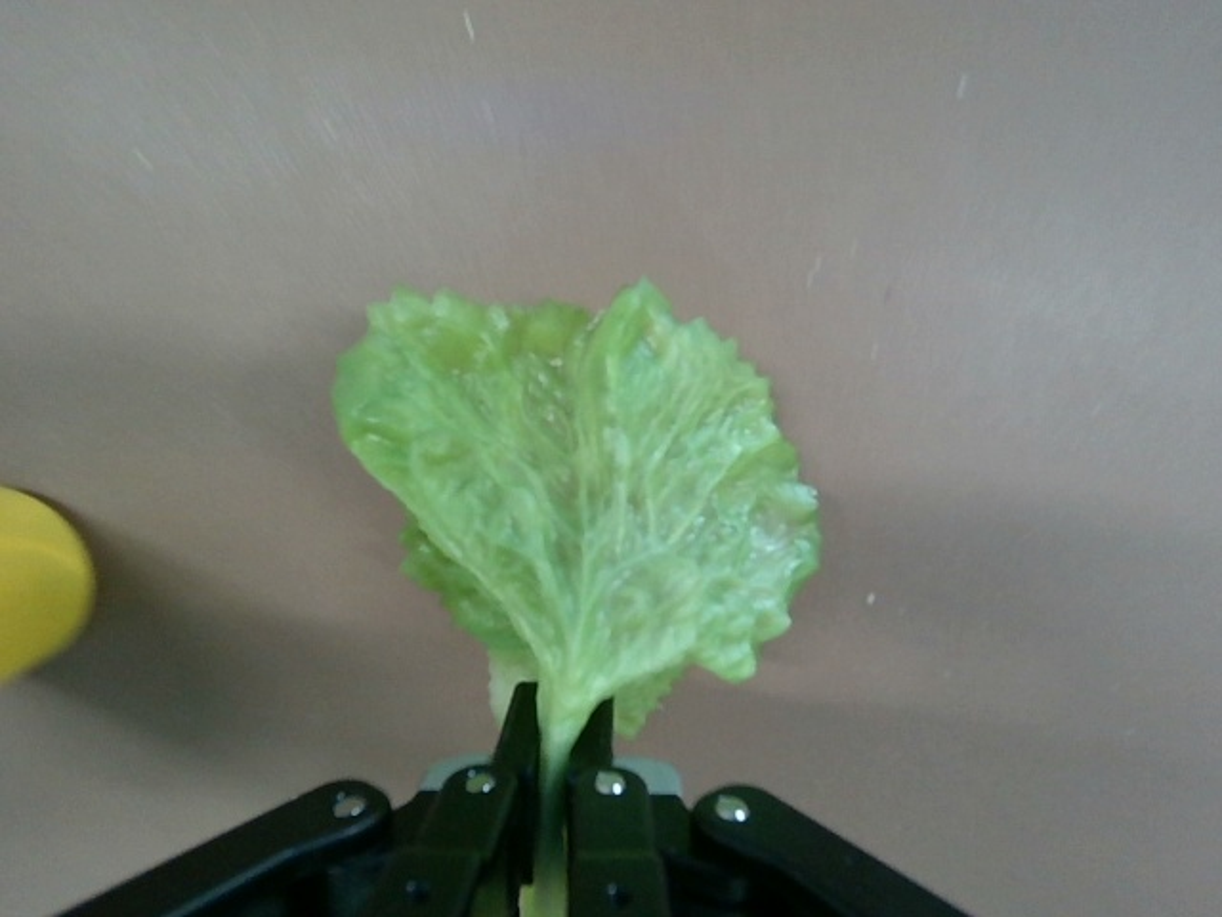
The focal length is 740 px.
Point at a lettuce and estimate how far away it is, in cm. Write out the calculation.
Location: (592, 469)
Endpoints: (477, 303), (707, 669)
Apparent size = √((707 - 477)² + (669 - 303)²) = 432 px
True size ≈ 9.3 cm
Distance from the camera = focal length · true size / apparent size = 740 · 9.3 / 432 = 15.9 cm
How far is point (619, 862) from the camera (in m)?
0.09
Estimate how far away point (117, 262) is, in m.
0.18
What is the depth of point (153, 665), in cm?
19.2
